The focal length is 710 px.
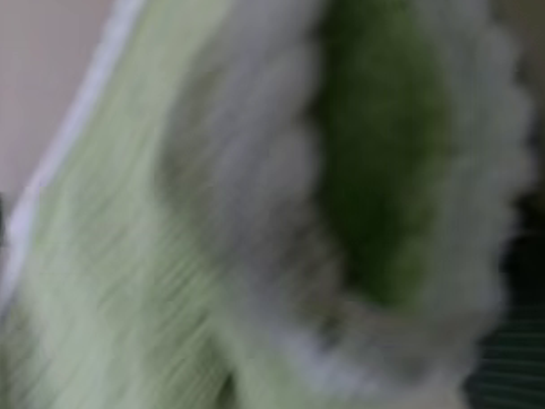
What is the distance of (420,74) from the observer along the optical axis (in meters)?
0.080

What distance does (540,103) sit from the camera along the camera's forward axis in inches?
3.23

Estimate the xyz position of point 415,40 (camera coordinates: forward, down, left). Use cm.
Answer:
(8.0, -1.8, -1.5)

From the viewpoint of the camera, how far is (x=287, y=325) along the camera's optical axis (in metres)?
0.070

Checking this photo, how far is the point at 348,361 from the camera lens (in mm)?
71

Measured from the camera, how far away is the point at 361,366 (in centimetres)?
7.2

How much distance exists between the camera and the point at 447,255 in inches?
3.05

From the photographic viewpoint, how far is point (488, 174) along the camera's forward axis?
79mm

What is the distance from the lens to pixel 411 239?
78mm

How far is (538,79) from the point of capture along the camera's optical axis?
0.082 meters
